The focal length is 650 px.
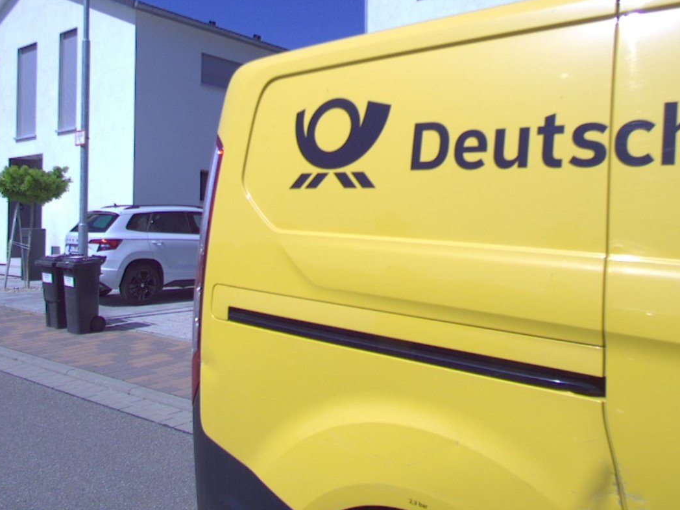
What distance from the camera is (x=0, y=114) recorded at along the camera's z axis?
16.0 m

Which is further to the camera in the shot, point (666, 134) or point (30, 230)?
point (30, 230)

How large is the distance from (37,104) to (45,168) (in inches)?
62.0

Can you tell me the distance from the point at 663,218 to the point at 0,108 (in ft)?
59.2

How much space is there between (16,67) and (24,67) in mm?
208

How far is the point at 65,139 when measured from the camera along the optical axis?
46.5ft

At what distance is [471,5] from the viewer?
1441mm

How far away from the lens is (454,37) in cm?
210

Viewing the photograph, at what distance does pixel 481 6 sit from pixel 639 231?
58 centimetres

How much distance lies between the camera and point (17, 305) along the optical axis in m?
10.3

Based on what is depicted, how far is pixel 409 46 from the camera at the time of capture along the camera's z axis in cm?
219

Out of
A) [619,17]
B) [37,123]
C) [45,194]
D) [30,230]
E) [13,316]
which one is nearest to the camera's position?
[619,17]

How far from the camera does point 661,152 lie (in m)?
1.20

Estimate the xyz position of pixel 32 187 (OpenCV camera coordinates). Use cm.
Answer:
(-584, -123, 1167)

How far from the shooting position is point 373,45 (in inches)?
81.6

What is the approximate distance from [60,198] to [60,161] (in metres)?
2.13

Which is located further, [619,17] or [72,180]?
[72,180]

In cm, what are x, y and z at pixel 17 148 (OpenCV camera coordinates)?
(-818, -262, 1554)

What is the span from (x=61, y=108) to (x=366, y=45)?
46.7 ft

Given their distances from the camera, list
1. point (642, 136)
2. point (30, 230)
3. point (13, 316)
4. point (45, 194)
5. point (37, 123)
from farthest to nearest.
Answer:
point (37, 123) > point (30, 230) > point (45, 194) > point (13, 316) > point (642, 136)

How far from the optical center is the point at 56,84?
47.1ft

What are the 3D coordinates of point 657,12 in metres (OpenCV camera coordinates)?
(0.60, -0.46, 1.28)

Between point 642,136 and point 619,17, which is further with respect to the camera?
point 642,136
